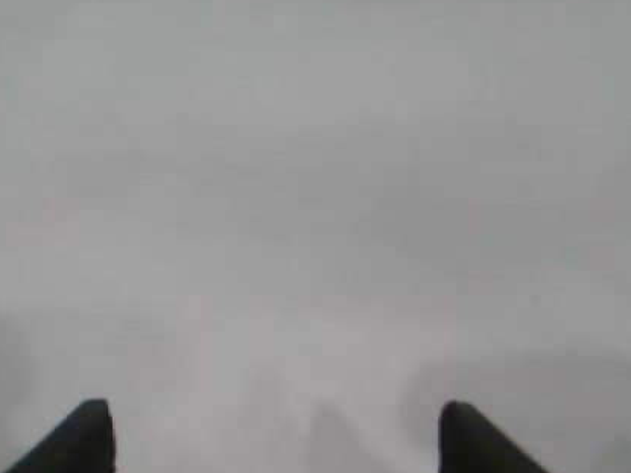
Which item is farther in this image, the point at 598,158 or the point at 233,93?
the point at 233,93

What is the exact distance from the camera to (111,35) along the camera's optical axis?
1.165 ft

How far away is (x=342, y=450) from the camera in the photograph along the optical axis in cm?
25.9

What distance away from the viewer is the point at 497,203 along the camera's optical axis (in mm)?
273

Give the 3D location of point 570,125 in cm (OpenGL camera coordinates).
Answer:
(8.8, 3.8, -27.6)

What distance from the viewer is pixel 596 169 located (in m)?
0.267

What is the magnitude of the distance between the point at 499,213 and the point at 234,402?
0.373ft

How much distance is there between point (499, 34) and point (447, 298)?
0.103 m

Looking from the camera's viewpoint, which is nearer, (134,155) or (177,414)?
(177,414)

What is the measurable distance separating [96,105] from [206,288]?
0.349 ft

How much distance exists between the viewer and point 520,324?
25.7 centimetres

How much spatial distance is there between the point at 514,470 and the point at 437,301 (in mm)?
169

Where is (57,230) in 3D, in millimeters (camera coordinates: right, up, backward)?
(-109, 3, -326)

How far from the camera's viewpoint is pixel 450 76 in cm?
29.6

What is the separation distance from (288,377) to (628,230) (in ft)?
0.402

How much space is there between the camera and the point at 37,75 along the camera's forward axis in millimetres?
360

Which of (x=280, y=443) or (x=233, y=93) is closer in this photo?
(x=280, y=443)

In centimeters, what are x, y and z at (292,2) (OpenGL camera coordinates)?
(-1.0, 9.8, -33.1)

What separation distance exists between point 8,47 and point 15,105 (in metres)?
0.035

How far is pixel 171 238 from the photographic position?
0.308 metres

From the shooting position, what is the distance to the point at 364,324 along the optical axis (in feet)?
0.893
